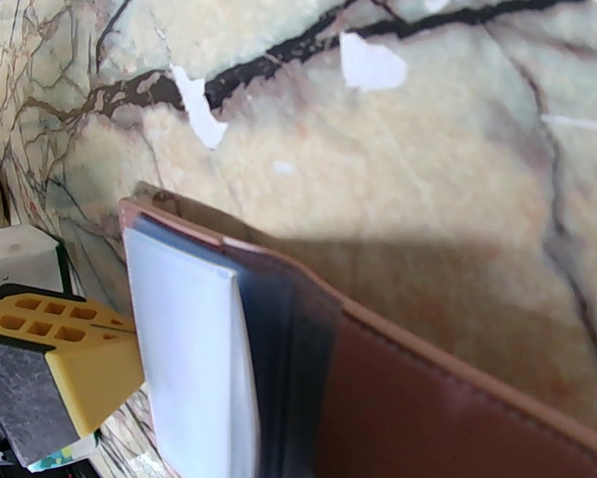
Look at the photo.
The depth of the pale blue-grey pocket leaf at column 189, row 372 is 133 millimetres.
In this image, the depth of the surface at column 551, row 290 is roughly 66 millimetres.
The surface at column 162, row 51 lies at roughly 132 millimetres from the camera.
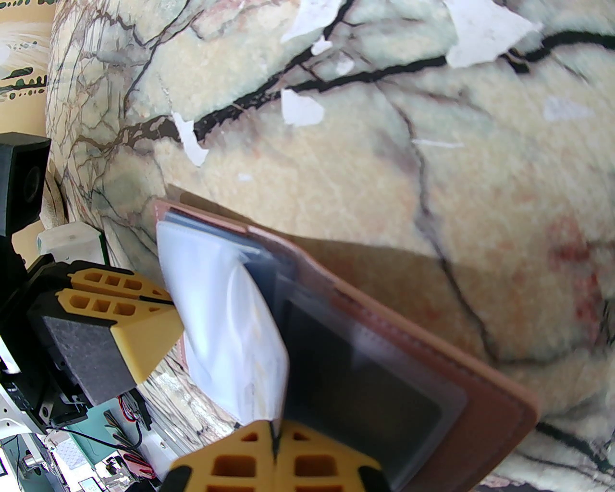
The depth of the dark card at column 366, row 375 is 84 millimetres.
In this image, the depth of the surface at column 328, row 129 is roughly 80 millimetres.
The surface at column 326, row 152 lies at roughly 82 millimetres from the camera.
